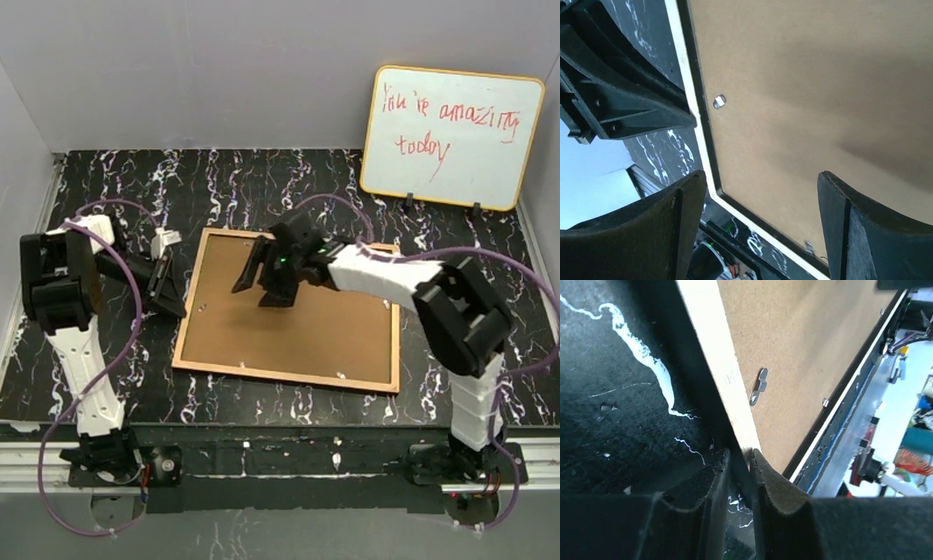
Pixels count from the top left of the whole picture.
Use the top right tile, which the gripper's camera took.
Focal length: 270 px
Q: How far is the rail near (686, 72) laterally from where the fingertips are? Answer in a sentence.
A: With respect to the gripper tips, the lateral displacement of the rail near (686, 72) is 0.063 metres left.
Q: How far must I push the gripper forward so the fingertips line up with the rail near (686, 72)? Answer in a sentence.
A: The along-axis distance from the fingertips to the rail near (686, 72) works out to 0.109 metres.
